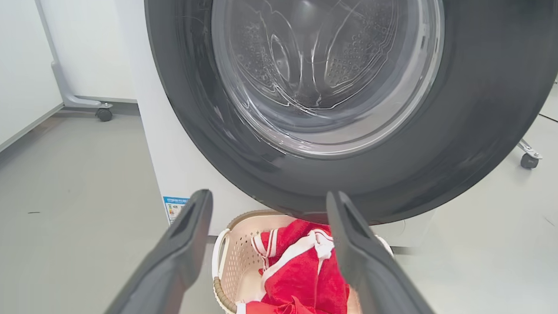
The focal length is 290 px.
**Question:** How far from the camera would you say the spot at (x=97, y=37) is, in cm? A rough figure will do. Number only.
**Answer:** 104

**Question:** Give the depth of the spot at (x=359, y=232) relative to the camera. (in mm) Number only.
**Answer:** 82

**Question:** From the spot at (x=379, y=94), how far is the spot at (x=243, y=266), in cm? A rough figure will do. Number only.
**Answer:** 42

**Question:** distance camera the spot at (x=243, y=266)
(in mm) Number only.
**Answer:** 585

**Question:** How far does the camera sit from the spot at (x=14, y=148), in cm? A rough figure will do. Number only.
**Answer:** 100

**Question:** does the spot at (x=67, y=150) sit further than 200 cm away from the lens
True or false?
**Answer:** false

